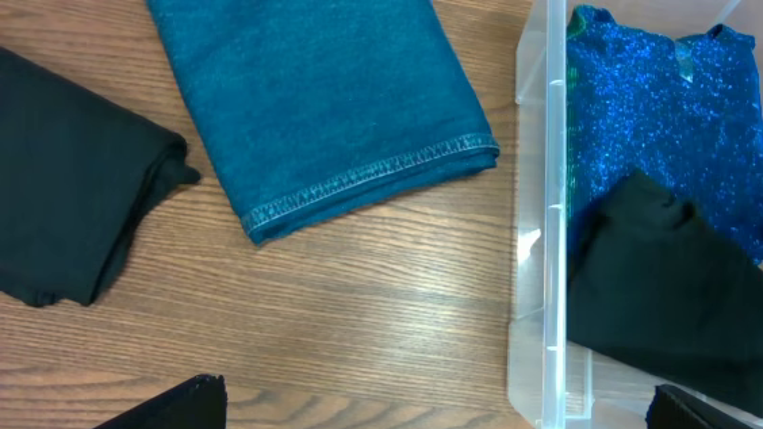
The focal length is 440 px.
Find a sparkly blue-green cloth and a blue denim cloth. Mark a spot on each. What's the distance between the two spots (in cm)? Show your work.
Sparkly blue-green cloth: pixel (666, 121), depth ≈ 39.4 cm
Blue denim cloth: pixel (334, 107), depth ≈ 33.3 cm
Offset across the image ≈ 28.5 cm
Depth offset = 39.4 − 33.3 = 6.1 cm
Straight-line distance = √(offset across the image² + depth offset²) = √(28.5² + 6.1²) = 29.1 cm
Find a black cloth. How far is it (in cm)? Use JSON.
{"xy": [95, 167], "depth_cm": 31.2}
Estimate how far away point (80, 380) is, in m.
0.322
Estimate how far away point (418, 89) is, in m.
0.345
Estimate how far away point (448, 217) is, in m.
0.385
